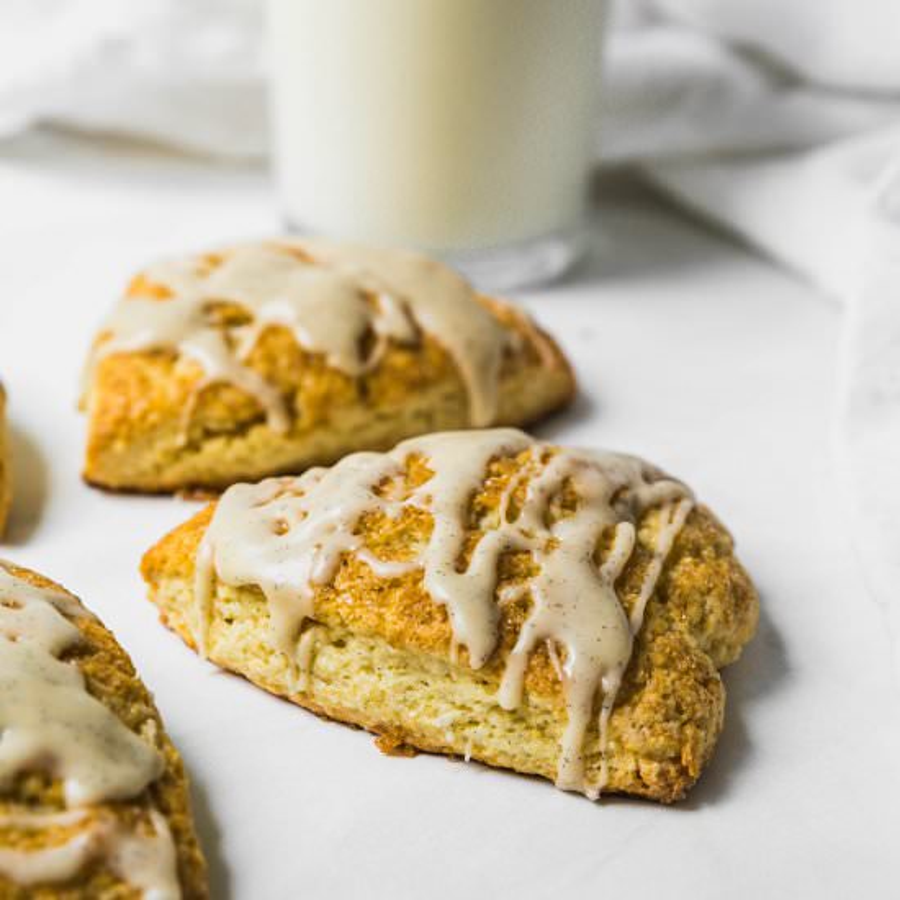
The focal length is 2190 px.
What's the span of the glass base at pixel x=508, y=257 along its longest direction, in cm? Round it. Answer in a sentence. The longest measurement of the glass base at pixel x=508, y=257 is around 7cm.
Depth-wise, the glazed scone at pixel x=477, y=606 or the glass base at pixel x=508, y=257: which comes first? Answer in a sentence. Comparing how far the glazed scone at pixel x=477, y=606 and the glass base at pixel x=508, y=257 are from the camera, the nearer is the glazed scone.
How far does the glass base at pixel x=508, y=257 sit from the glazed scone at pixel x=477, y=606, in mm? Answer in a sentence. The real-world distance between the glazed scone at pixel x=477, y=606 and the glass base at pixel x=508, y=257 is approximately 191mm.
